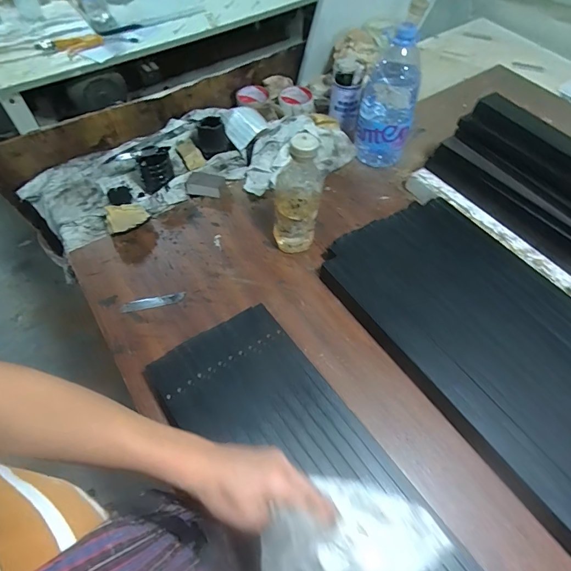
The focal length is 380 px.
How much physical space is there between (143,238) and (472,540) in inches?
25.83

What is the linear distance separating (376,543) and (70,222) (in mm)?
705

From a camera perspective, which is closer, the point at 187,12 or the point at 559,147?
the point at 559,147

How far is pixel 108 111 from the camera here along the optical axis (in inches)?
28.00

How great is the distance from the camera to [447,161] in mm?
683

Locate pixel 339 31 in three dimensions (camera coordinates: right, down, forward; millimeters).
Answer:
(116, -548, 820)

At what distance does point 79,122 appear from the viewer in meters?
0.719

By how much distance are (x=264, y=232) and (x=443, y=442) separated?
0.426 metres

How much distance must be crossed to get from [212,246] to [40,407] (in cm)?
39.5

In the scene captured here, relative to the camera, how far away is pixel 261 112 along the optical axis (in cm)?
84.4

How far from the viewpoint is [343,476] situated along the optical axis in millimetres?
438

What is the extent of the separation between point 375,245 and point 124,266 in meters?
0.422

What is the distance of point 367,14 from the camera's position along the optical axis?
82.9cm

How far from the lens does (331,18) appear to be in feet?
2.541

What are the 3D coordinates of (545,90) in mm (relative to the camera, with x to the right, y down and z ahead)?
(635, -477, 927)

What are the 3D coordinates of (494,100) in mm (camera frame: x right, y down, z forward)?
(327, -290, 594)

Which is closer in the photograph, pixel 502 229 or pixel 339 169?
pixel 502 229

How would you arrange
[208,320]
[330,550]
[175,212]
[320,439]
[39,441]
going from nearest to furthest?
[39,441], [330,550], [320,439], [208,320], [175,212]

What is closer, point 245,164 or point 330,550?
point 330,550

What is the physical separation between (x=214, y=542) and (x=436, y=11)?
1373mm

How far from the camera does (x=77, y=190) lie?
2.434 ft

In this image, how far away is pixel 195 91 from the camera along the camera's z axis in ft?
2.559

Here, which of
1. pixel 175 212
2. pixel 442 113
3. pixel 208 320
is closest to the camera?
pixel 208 320
